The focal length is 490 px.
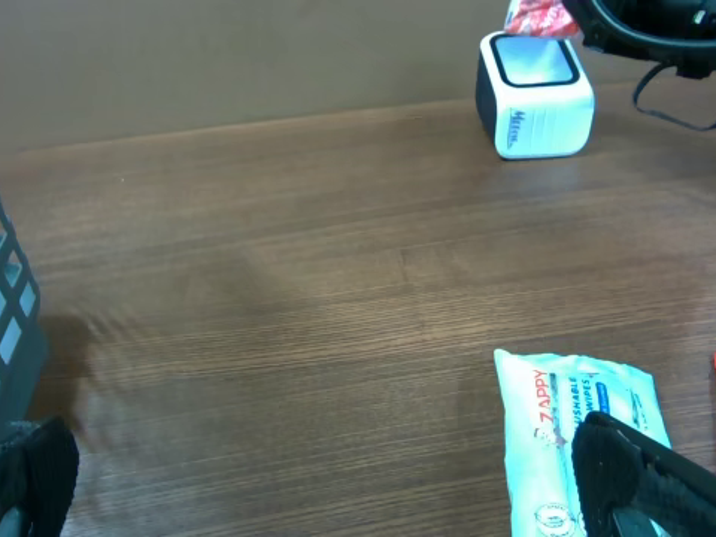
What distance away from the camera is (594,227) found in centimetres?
39.1

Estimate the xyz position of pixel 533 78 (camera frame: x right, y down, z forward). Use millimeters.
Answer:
(163, -178, 461)

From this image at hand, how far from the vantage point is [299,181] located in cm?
46.6

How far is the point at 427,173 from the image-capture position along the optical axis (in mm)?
466

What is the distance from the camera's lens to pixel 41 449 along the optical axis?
78 millimetres

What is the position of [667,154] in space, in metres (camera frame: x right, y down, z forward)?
(0.293, -0.108, 0.475)

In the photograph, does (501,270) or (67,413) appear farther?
(501,270)

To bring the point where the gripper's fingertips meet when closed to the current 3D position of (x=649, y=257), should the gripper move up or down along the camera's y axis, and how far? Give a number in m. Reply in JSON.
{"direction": "up", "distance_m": 0.042}

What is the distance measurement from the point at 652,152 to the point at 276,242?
37.0 centimetres

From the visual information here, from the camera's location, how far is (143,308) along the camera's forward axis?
336 mm

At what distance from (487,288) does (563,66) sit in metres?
0.26

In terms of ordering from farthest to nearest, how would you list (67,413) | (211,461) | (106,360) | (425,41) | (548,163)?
(425,41)
(548,163)
(106,360)
(67,413)
(211,461)

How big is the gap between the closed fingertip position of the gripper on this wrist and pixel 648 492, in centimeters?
5.4

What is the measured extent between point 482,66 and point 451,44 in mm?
93

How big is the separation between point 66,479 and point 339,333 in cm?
23.2

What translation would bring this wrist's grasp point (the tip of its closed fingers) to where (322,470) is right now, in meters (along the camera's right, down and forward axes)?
(-0.011, 0.068, 0.148)

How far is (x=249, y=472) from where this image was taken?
0.24m

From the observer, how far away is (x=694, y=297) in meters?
0.33

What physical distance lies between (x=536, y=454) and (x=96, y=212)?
0.41m

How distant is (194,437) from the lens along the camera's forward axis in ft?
0.84

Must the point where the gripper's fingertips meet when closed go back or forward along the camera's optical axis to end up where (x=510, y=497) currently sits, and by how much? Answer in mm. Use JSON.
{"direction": "forward", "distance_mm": 115}

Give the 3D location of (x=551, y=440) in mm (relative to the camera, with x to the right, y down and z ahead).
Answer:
(86, 77, 220)

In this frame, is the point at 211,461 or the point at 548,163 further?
the point at 548,163

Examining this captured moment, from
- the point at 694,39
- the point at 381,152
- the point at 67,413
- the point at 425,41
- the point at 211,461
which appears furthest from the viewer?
the point at 425,41

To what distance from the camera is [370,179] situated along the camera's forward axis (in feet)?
1.52

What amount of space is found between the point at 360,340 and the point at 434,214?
0.506 ft

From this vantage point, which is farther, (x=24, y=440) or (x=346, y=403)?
(x=346, y=403)
